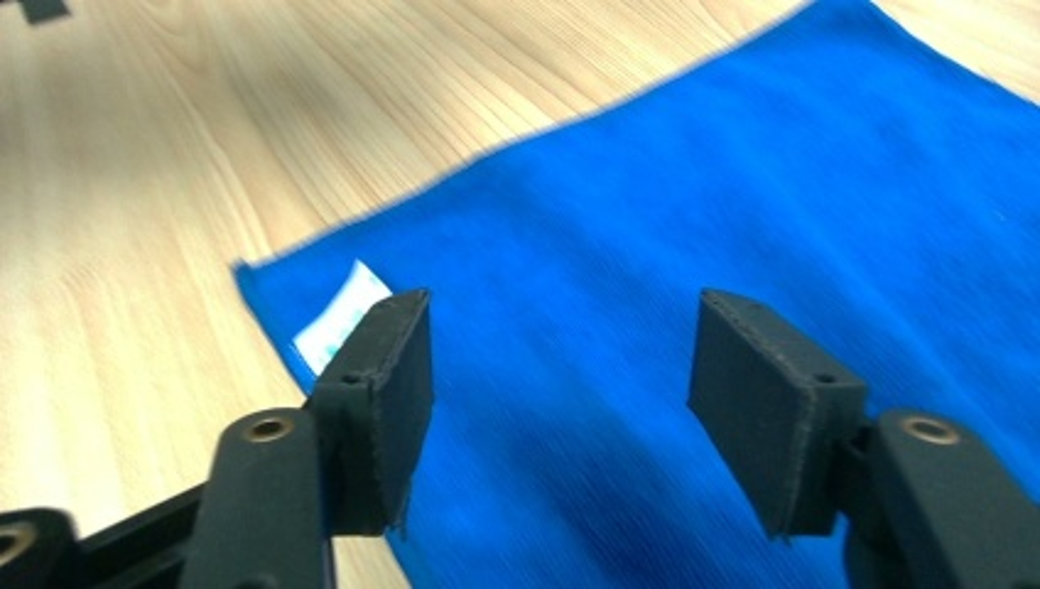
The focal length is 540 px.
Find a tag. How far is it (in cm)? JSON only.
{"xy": [337, 315], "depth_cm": 17.2}
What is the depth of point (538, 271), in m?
0.178
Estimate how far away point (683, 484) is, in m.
0.137
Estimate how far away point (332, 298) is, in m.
0.175
